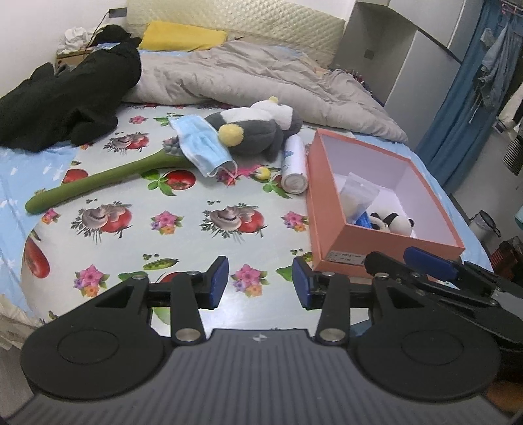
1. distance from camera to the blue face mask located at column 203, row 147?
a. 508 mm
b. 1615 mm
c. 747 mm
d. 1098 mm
a
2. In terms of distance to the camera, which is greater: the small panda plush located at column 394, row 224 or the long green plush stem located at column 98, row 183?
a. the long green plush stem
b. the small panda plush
b
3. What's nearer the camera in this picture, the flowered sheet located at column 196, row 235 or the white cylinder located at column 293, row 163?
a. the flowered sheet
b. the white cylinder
a
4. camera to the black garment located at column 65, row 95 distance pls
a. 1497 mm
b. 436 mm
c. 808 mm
b
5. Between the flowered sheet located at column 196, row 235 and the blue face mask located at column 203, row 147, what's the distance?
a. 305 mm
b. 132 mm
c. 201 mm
c
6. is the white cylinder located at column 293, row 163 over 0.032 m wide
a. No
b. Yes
b
